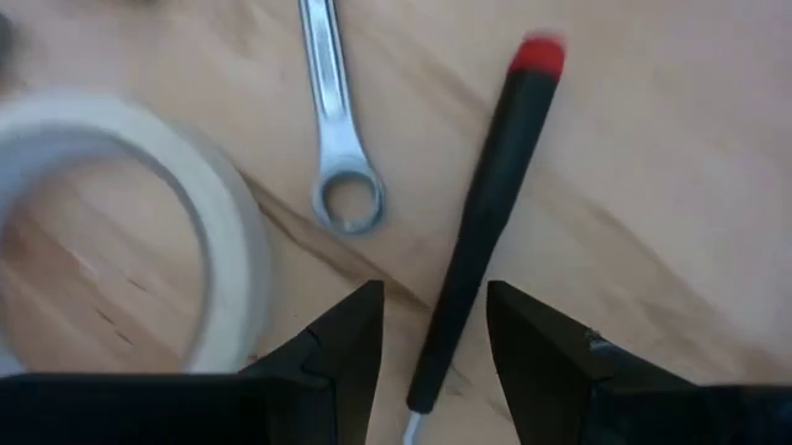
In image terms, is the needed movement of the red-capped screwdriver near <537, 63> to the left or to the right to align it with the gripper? left
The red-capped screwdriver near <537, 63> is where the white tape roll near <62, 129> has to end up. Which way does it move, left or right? right
